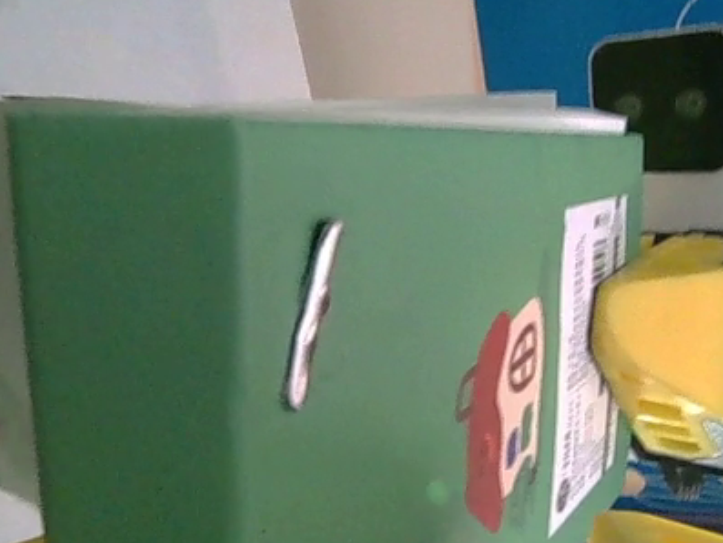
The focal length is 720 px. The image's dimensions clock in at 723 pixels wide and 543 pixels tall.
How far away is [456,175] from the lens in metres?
0.084

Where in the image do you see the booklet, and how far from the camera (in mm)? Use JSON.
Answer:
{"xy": [235, 394], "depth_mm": 54}

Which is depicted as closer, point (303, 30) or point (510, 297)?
point (510, 297)

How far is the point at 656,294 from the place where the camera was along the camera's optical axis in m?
0.145

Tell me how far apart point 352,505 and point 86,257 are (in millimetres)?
36

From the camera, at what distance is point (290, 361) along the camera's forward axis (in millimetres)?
59

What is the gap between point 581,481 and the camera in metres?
0.149

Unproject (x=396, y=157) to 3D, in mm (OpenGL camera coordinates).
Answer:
(3, 11, -71)

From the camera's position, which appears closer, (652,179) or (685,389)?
(685,389)

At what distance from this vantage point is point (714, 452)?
162mm

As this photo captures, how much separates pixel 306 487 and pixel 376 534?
1.6 cm

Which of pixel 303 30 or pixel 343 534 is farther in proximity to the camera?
pixel 303 30

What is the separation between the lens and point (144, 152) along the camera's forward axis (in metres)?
0.051

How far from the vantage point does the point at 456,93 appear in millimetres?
620

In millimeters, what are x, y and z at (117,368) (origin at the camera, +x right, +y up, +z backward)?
(-19, -7, -55)

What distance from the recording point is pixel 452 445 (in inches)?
3.56

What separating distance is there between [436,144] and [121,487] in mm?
46
